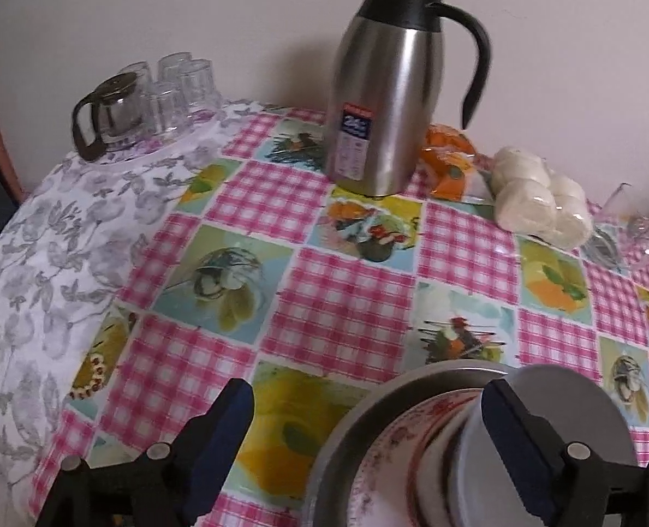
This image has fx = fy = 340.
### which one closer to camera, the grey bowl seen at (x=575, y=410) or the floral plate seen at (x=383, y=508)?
The grey bowl is in front.

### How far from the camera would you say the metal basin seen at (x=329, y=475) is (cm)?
It's roughly 17.4 centimeters from the lens.

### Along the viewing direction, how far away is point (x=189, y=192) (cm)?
Roughly 39.8 centimeters from the viewpoint.

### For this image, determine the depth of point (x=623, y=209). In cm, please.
Roughly 31.7 centimeters from the viewpoint.

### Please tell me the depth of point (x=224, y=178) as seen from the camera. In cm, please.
Looks like 41.4 centimeters.

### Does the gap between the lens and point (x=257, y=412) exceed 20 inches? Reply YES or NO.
NO

